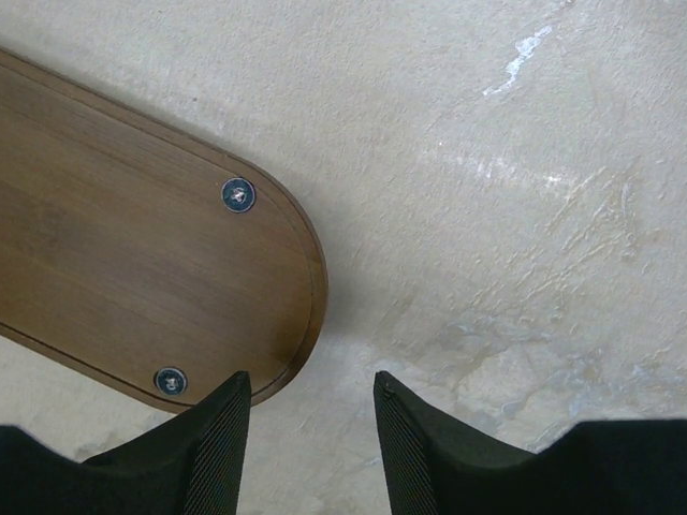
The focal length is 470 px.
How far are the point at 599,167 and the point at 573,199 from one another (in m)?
0.014

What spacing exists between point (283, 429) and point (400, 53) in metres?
0.161

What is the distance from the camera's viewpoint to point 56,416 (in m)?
0.210

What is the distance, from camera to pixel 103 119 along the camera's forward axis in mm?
155

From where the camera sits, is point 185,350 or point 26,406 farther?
point 26,406

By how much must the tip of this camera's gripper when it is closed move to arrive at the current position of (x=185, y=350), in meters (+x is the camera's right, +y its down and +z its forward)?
(-0.050, -0.003, 0.026)

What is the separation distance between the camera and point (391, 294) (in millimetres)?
188

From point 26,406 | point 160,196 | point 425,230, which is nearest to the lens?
point 160,196

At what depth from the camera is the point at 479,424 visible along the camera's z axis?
0.198m

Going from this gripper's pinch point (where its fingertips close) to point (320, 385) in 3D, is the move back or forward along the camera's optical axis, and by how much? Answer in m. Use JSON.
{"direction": "forward", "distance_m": 0.053}

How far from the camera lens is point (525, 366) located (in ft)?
0.627

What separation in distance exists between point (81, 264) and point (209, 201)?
0.056 metres

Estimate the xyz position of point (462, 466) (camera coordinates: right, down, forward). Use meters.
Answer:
(0.016, 0.029, 0.065)

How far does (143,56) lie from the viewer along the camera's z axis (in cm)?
17.4

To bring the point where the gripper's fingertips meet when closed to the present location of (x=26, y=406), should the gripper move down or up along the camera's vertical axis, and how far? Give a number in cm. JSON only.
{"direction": "down", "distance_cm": 3.3}

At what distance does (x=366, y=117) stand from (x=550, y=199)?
75 mm

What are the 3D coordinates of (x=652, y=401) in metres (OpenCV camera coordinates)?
(0.124, 0.058, 0.191)

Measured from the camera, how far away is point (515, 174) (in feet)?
0.576

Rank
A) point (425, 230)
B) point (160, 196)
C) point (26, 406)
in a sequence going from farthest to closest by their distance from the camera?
point (26, 406) > point (425, 230) > point (160, 196)

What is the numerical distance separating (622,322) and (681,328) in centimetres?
2.2

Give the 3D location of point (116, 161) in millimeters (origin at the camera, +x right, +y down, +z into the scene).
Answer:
(-79, -33, 157)

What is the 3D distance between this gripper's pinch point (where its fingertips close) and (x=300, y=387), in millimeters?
58

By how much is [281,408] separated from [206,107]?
129 millimetres

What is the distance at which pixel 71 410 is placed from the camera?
0.209 meters

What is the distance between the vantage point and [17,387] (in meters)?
0.208

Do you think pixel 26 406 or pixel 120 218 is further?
pixel 26 406

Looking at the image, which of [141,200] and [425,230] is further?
[425,230]
